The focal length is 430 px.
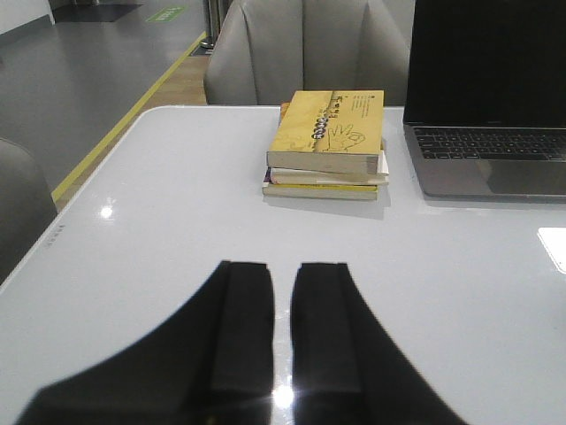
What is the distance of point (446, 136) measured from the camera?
693 mm

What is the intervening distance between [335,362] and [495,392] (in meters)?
0.346

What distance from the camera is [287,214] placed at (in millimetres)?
554

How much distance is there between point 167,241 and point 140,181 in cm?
15.1

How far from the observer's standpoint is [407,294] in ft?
1.443

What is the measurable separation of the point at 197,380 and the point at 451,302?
0.410 meters

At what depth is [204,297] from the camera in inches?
3.82

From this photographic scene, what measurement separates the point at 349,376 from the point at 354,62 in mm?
1043

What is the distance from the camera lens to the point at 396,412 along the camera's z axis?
65 mm

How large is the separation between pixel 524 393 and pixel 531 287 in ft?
0.416

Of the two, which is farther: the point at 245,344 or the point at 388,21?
the point at 388,21

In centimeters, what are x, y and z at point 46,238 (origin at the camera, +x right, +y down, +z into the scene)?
(-28.5, 5.5, 52.5)

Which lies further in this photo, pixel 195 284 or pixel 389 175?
pixel 389 175

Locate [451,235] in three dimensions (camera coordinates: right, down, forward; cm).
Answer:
(19.7, 5.0, 51.3)

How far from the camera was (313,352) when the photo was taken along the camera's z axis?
0.079 metres

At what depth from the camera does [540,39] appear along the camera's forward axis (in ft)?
2.174

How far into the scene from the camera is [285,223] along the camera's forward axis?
21.23 inches

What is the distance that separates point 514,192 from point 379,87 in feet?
1.685

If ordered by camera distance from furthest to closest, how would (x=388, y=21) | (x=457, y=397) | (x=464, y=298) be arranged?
(x=388, y=21)
(x=464, y=298)
(x=457, y=397)

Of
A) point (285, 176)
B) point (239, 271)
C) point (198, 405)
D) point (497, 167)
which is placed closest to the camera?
point (198, 405)

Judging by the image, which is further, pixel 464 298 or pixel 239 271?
pixel 464 298

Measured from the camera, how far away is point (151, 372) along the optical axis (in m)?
0.068

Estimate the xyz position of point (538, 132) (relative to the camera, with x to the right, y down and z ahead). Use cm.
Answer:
(40.4, -9.6, 69.6)
